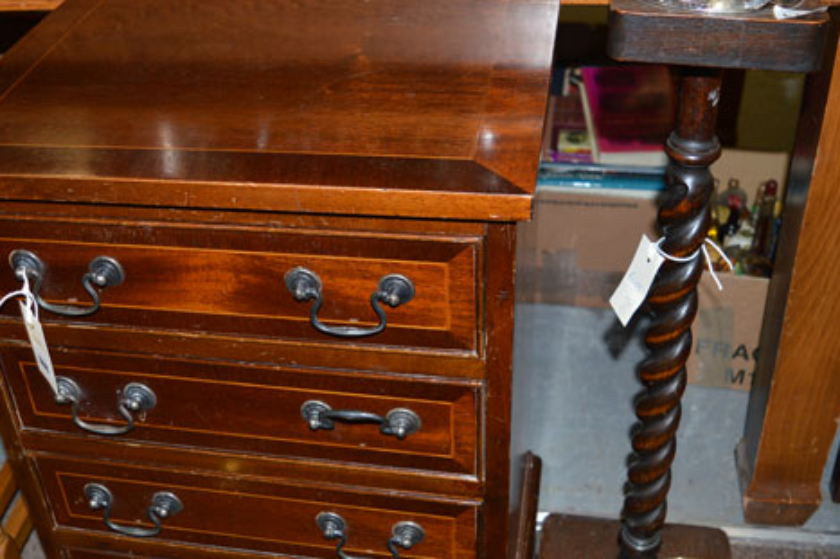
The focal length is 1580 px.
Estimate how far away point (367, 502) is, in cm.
144.0
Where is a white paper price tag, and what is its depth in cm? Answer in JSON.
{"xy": [637, 281], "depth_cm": 140.0}
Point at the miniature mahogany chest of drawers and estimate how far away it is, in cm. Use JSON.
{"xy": [259, 329], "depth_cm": 132.7}
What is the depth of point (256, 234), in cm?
126.4
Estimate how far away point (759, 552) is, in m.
1.870
